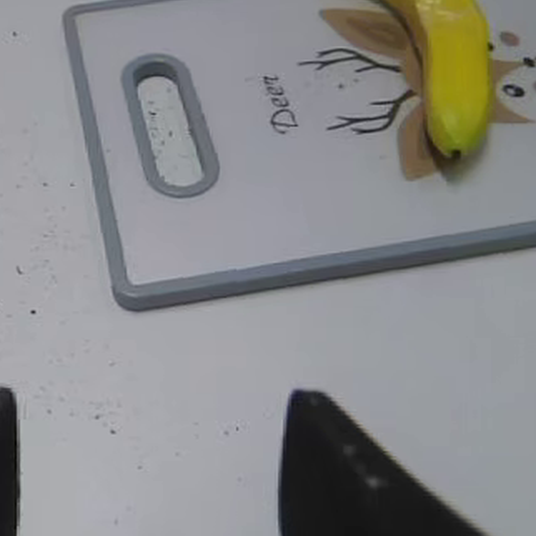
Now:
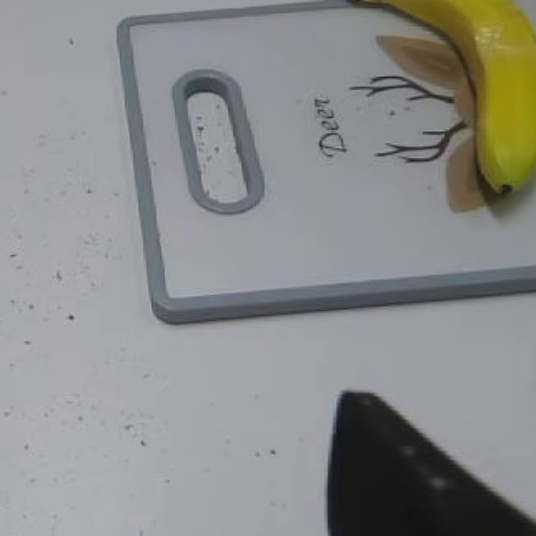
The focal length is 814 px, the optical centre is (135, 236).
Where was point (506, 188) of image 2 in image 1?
[456, 153]
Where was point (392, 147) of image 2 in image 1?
[342, 119]
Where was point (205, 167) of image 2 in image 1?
[159, 152]
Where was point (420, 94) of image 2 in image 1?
[367, 65]
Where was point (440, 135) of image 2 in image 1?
[389, 105]
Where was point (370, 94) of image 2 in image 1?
[318, 68]
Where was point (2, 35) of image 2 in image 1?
out of view
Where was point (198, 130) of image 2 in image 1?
[151, 115]
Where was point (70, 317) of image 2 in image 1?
[33, 311]
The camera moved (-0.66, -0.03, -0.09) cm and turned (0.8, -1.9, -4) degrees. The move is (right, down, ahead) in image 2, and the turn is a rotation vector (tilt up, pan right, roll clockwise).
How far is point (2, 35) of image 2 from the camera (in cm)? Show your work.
Same point in image 1: out of view, so can't triangulate
Depth ≈ 47.6 cm
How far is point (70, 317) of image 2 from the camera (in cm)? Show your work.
Same point in image 1: (33, 311)
Lens distortion: small
Without the rotation = (33, 311) rotated by (-0.8, 1.9, 4) degrees = (55, 316)
Parallax in x = 55 − 70 = -15 px
Pixels from centre = 55 − 135 = -80 px
Depth = (focal length × move right − pixels from centre × move ahead) ÷ parallax = (814 × (-0.66) − (-80) × (-0.09)) ÷ (-15) = (-537.24 − 7.2) ÷ (-15) = -544.44 ÷ (-15) = 36.3 cm
